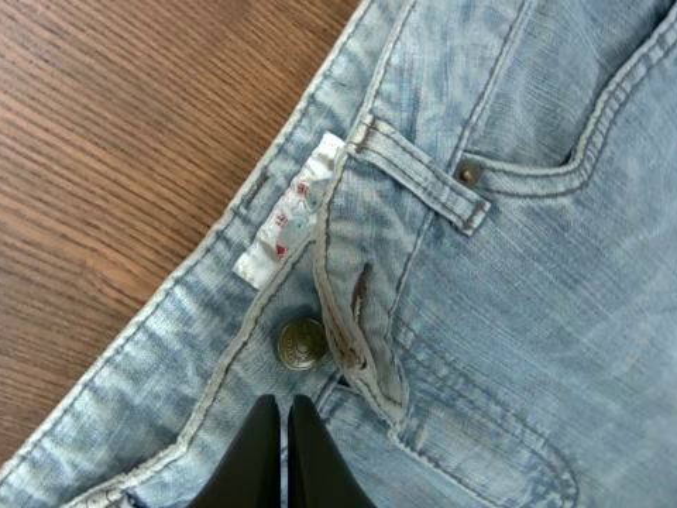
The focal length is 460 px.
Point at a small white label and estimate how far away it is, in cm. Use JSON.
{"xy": [289, 223], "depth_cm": 13.7}
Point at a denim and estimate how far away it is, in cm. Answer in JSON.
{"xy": [521, 297], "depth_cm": 16.2}
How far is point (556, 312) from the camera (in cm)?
16.8
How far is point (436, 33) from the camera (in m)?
0.14
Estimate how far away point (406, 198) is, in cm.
14.2
